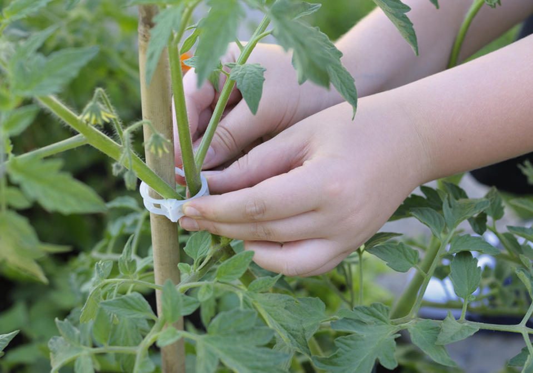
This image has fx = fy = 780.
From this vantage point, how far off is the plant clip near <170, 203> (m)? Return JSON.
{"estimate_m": 0.390}
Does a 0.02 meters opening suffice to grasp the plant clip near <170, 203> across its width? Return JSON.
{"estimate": false}
